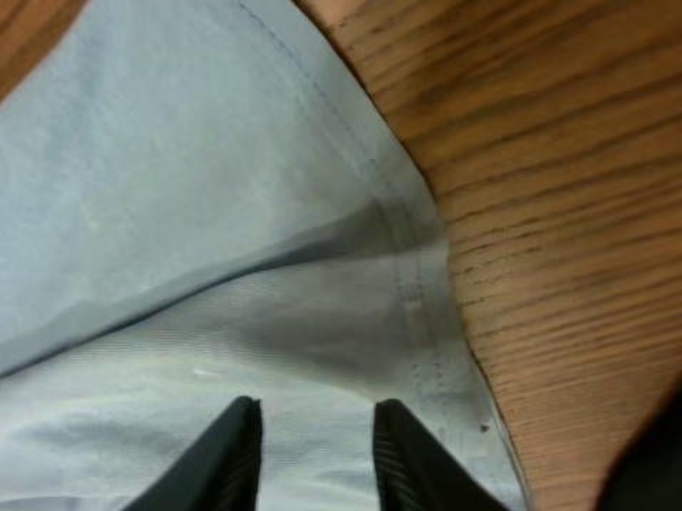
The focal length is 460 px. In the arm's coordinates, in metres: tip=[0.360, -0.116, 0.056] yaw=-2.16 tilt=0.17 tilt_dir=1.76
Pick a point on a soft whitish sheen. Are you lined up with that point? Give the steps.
Soft whitish sheen: pixel (164, 253)
Going straight down, the gripper lands at: (338, 268)
Offset right in the image ≈ -0.060 m
Offset up in the image ≈ -0.003 m
Image right, in the arm's axes = (cos(yaw), sin(yaw)) = (cos(-2.16), sin(-2.16)) = (-0.556, -0.831)
Image up, in the arm's axes = (-sin(yaw), cos(yaw)) = (0.831, -0.556)
Move = offset right × image right + offset up × image up = -0.060 × (-0.556, -0.831) + (-0.003) × (0.831, -0.556) = (0.031, 0.052) m
Goal = tip + move = (0.360, -0.116) + (0.031, 0.052) = (0.391, -0.064) m
Distance to move = √(0.031² + 0.052²) = 0.061 m
Lined up (within 0.02 m)? 0.061 ≥ 0.02, so no
